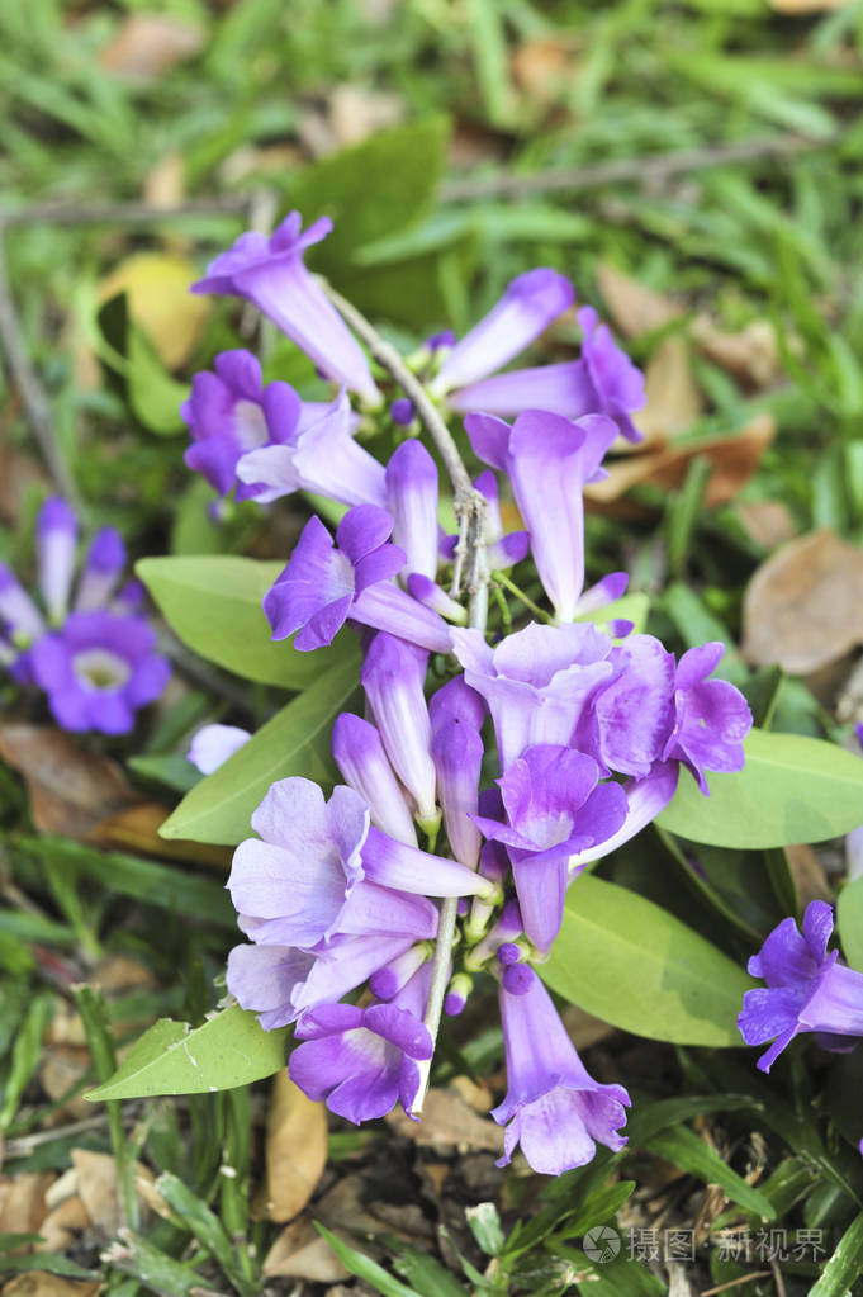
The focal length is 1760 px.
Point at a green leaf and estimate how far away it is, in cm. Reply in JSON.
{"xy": [232, 616], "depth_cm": 63.0}
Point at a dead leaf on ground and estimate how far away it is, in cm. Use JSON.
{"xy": [678, 463], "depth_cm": 75.9}
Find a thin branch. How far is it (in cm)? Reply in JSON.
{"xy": [629, 170], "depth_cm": 93.5}
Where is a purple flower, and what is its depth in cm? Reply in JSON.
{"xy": [550, 488], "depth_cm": 57.6}
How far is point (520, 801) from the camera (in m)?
0.516
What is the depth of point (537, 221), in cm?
90.2
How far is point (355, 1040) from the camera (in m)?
0.523
